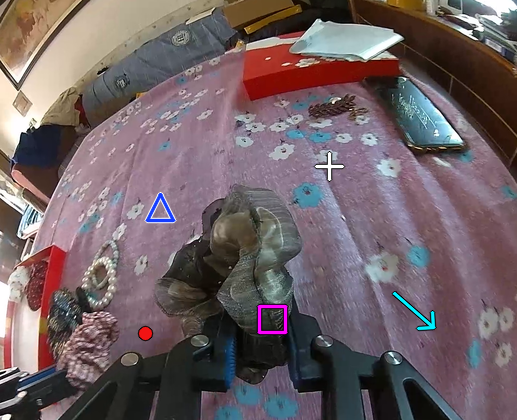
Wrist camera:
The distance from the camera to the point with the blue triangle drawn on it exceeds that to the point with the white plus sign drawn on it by 44 millimetres.
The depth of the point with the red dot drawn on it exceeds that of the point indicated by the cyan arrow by 62 millimetres.
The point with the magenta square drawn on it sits 80 millimetres from the camera.
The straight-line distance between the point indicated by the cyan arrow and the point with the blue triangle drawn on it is 285 millimetres.
